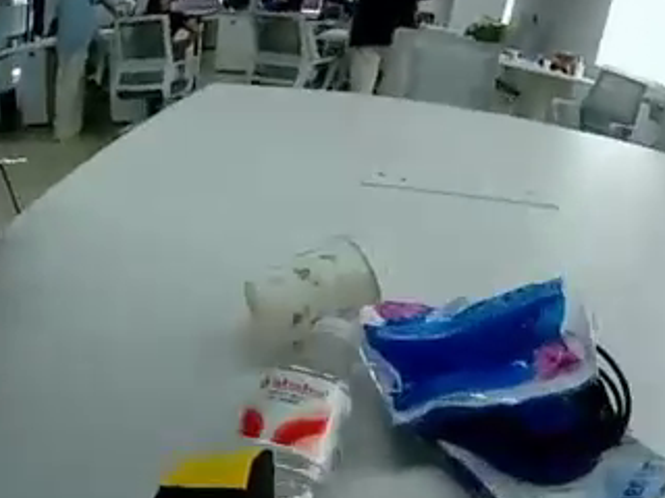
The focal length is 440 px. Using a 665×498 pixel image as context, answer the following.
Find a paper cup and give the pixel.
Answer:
(304, 287)

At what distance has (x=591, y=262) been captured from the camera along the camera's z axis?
1.438 ft

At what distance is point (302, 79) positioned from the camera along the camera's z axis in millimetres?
2752

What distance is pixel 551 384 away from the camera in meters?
0.227

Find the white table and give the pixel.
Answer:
(86, 285)

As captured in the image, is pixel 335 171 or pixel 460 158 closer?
pixel 335 171

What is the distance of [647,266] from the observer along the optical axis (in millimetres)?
437

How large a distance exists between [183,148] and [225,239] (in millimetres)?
310

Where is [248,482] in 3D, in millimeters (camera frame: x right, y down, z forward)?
(-23, 52, 91)

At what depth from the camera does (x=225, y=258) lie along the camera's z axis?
41.8cm

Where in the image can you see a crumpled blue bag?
(479, 370)

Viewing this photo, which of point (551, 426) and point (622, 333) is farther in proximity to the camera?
point (622, 333)

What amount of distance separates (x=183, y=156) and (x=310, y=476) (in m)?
0.565

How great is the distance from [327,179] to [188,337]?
327 mm

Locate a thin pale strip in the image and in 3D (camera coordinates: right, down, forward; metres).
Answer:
(456, 194), at (0.166, -0.076, 0.575)

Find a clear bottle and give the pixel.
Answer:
(289, 455)

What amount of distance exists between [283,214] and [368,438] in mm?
299

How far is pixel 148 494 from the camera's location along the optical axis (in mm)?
210

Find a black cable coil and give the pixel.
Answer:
(609, 384)

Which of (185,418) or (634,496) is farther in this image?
(185,418)

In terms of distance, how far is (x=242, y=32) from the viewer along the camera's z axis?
15.934 ft

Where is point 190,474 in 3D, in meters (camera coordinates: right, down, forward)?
(-0.039, 0.053, 0.095)

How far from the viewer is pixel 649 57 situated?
109.98 inches
